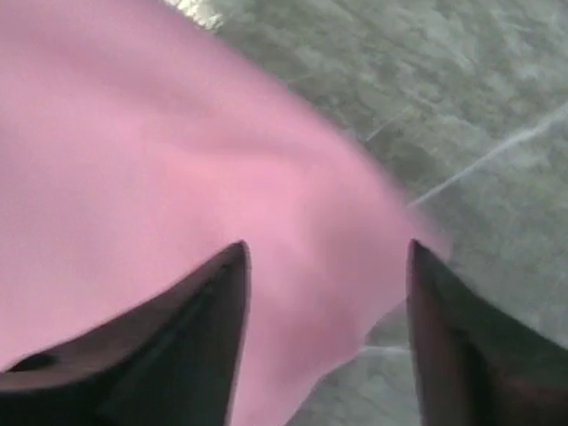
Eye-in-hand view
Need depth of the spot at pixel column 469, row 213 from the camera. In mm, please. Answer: Its depth is about 223 mm.
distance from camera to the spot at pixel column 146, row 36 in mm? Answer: The depth is 207 mm.
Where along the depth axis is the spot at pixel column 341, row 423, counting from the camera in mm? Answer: 241 mm or so.
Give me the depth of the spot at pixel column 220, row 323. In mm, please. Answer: Looks like 119 mm.
